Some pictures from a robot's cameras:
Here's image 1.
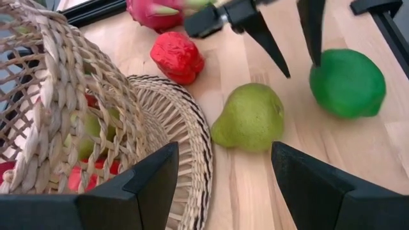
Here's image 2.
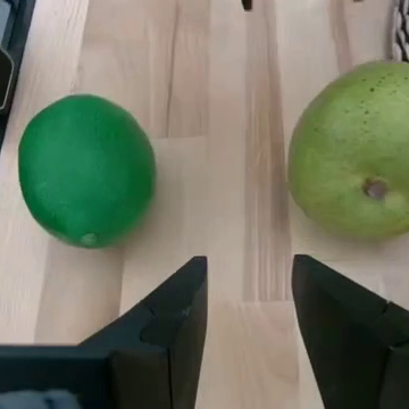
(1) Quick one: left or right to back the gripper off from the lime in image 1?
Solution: left
